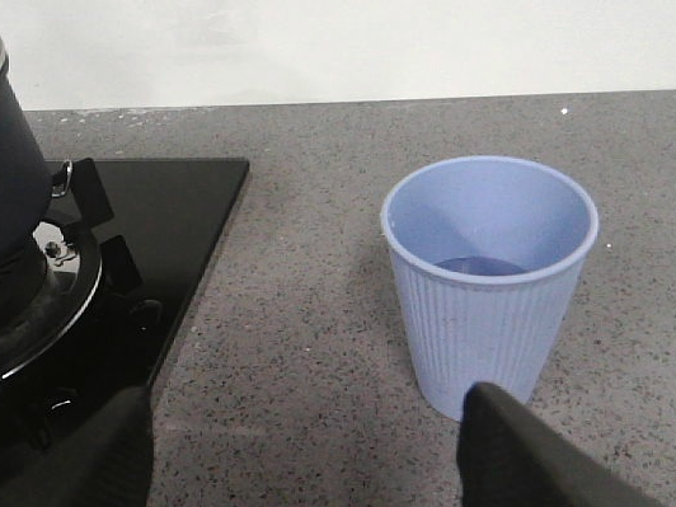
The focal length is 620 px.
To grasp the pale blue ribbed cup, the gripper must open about 7.1 centimeters.
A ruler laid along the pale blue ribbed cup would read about 11.2 centimeters.
